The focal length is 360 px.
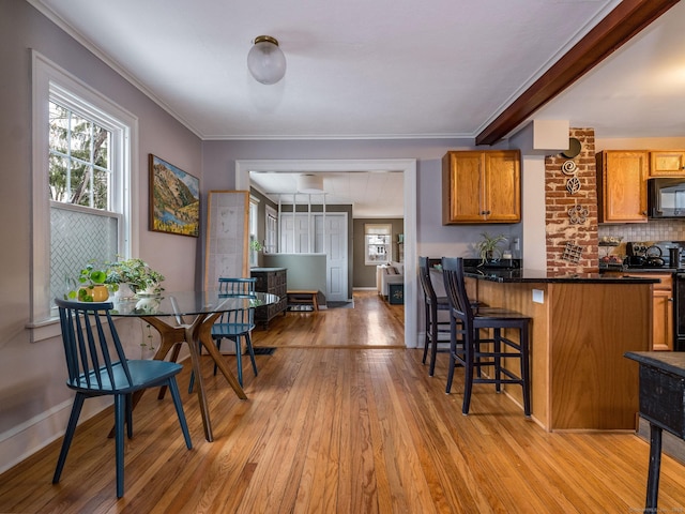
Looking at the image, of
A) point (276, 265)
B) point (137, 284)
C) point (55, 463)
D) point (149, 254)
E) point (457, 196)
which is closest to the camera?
point (55, 463)

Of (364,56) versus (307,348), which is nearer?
(364,56)

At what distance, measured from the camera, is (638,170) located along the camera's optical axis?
386 cm

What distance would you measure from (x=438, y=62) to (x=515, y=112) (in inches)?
40.5

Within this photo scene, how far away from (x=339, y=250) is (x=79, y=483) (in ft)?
24.0

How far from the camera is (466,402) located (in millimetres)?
2363

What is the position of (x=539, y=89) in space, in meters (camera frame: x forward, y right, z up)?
(2.72, 1.51, 1.28)

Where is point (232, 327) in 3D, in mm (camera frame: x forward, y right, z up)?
(2863, -882, -564)

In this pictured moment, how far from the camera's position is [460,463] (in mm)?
1819

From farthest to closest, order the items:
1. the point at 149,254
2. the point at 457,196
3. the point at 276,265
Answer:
1. the point at 276,265
2. the point at 457,196
3. the point at 149,254

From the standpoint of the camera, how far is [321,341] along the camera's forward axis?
4.45m

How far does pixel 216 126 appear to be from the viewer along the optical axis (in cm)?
385

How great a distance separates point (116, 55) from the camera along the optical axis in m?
2.48

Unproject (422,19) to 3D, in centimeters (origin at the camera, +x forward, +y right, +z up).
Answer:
(210, 47, 140)

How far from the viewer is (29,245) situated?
191cm

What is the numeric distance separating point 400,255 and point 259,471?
32.9ft

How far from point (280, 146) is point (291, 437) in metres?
3.16

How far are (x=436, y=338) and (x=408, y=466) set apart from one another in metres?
1.53

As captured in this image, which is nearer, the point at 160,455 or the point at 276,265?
the point at 160,455

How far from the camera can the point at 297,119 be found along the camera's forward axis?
11.9ft

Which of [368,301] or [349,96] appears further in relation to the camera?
[368,301]

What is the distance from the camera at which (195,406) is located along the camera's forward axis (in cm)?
249

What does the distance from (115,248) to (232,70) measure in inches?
63.8
